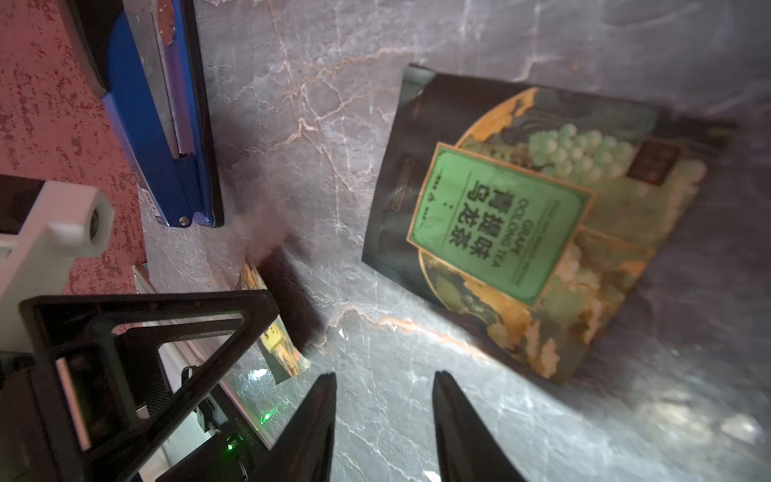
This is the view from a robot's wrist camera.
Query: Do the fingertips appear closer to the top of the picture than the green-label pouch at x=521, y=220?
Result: no
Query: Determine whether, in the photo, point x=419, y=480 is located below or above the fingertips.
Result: below
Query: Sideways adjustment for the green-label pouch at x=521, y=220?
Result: right 4 centimetres
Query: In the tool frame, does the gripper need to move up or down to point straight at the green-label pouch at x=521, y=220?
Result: up
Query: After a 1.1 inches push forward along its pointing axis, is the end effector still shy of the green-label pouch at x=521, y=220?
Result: no
